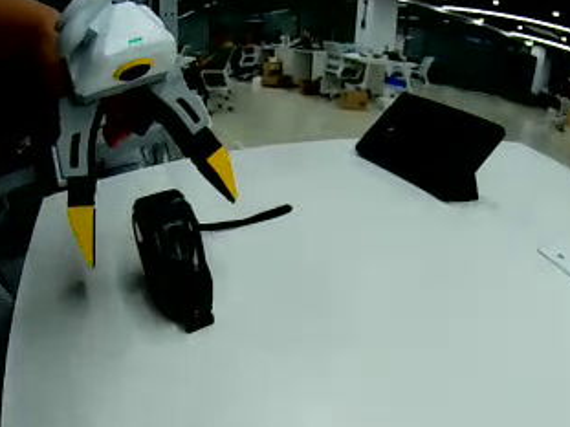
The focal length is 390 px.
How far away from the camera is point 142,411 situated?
20.7 cm

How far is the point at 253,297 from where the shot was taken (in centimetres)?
30.2

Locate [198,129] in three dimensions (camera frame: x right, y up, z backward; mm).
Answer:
(-69, 70, -305)

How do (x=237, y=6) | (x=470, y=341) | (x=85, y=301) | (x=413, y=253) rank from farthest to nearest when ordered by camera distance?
1. (x=237, y=6)
2. (x=413, y=253)
3. (x=85, y=301)
4. (x=470, y=341)

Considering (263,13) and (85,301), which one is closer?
(85,301)

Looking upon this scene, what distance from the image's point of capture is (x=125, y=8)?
0.240 m

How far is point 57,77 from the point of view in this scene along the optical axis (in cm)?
25.4

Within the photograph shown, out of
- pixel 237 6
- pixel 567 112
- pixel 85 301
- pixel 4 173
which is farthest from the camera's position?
pixel 237 6

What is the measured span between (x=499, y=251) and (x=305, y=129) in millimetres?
3032

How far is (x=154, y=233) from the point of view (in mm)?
284

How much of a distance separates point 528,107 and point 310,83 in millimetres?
3317

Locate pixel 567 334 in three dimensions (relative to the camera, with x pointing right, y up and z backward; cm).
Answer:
(24.6, -8.9, -26.1)

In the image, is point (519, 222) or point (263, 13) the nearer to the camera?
point (519, 222)

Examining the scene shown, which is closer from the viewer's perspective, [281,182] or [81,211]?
[81,211]

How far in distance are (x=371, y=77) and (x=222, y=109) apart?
159.4 cm

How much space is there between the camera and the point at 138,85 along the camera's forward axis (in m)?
0.269

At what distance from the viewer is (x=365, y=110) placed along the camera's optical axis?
155.30 inches

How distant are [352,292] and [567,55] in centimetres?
613.7

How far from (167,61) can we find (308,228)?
21.6 cm

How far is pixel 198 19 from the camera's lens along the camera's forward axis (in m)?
5.388

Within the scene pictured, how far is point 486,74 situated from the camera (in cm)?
509.8

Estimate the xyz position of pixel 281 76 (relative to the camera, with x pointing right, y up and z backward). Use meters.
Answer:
(-0.063, 1.794, -4.814)

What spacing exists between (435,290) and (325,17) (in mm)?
6004
